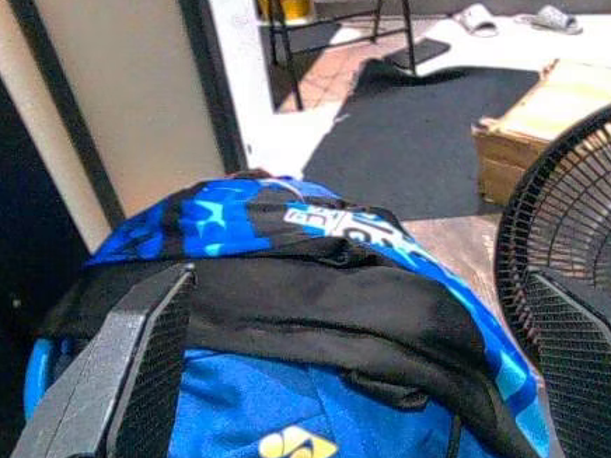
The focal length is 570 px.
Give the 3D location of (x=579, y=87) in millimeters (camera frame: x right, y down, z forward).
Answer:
(575, -298, 1176)

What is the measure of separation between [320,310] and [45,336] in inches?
9.56

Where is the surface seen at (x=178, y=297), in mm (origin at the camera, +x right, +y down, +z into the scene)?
(-22, 12, 100)

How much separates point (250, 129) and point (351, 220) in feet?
3.132

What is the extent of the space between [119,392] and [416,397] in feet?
0.870

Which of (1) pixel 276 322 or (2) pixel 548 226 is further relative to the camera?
(2) pixel 548 226

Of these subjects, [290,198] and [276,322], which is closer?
[276,322]

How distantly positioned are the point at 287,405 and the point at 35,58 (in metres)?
0.856

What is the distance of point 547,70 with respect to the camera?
4.113 feet

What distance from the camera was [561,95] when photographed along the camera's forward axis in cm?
116.9

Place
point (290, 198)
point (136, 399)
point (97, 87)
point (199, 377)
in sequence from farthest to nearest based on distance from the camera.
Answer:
point (97, 87)
point (290, 198)
point (199, 377)
point (136, 399)

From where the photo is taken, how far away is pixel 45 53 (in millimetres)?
940

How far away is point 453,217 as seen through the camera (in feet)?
3.993

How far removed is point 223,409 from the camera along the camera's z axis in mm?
312

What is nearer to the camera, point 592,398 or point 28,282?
point 592,398

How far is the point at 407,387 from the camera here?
1.037 feet

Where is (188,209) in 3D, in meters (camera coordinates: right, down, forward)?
(-0.087, -0.015, 0.422)

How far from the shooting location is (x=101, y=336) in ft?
0.283

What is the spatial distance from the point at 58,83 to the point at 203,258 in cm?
74.3

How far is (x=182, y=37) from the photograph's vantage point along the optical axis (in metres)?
1.089

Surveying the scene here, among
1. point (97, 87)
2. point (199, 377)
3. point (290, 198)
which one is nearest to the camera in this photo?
point (199, 377)

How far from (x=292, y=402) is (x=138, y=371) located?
24.0 cm

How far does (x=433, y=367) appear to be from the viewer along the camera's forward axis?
1.056ft
